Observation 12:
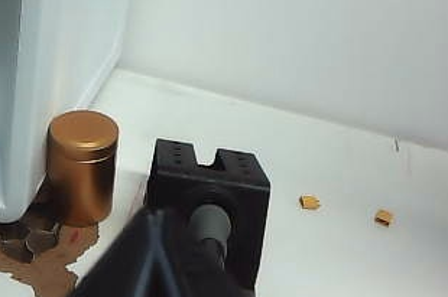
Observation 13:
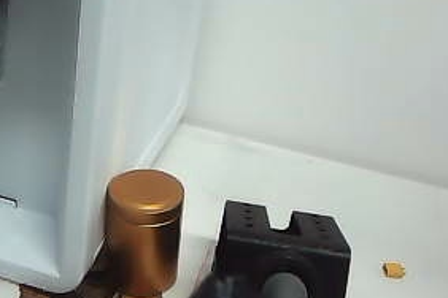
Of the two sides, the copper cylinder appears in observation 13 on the left.
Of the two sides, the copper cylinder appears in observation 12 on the left.
